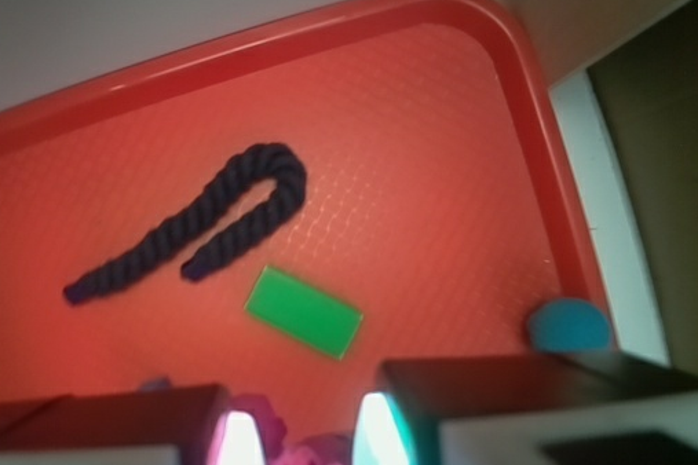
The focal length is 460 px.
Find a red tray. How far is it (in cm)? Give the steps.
Pixel: (439, 220)
Opposite edges: (172, 54), (278, 410)
Apparent size = sqrt((278 - 172)**2 + (410 - 54)**2) = 371 px
Physical size ~ 20.9 cm
Depth = focal length * physical size / apparent size = 460 * 20.9 / 371 = 25.9 cm
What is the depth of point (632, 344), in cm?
27.0
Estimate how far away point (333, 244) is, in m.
0.260
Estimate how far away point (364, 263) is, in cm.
26.1
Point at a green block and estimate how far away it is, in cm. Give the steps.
Pixel: (287, 303)
Opposite edges: (255, 288), (352, 337)
Apparent size = sqrt((352 - 255)**2 + (337 - 288)**2) = 109 px
Physical size ~ 5.9 cm
Depth = focal length * physical size / apparent size = 460 * 5.9 / 109 = 24.9 cm
